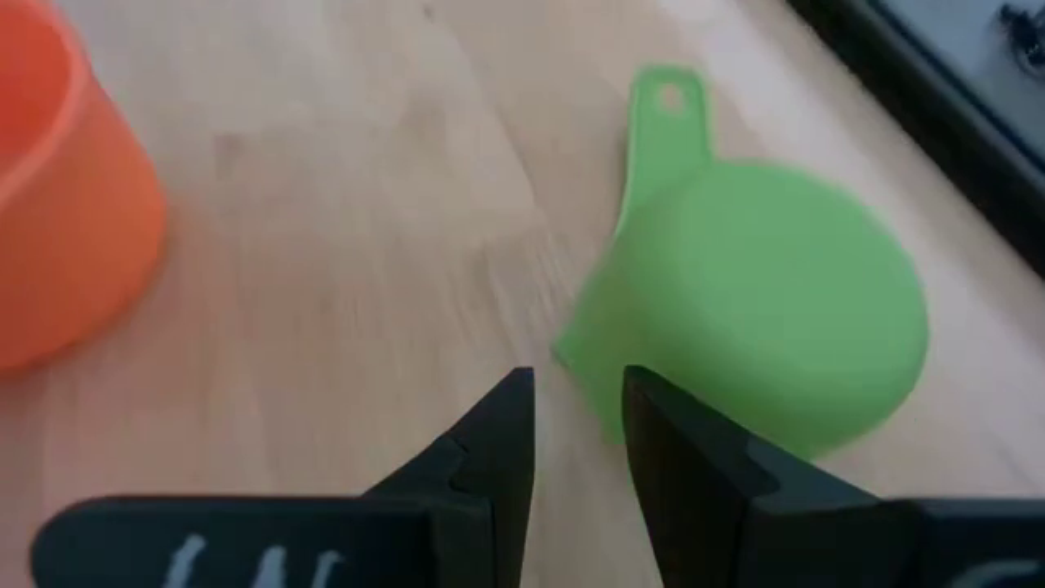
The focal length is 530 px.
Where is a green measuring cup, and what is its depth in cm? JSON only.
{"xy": [753, 291], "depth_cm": 11.0}
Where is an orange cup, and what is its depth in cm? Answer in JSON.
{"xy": [82, 198], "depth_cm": 10.6}
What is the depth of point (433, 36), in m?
0.204
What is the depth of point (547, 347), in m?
0.146
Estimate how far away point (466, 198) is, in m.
0.168
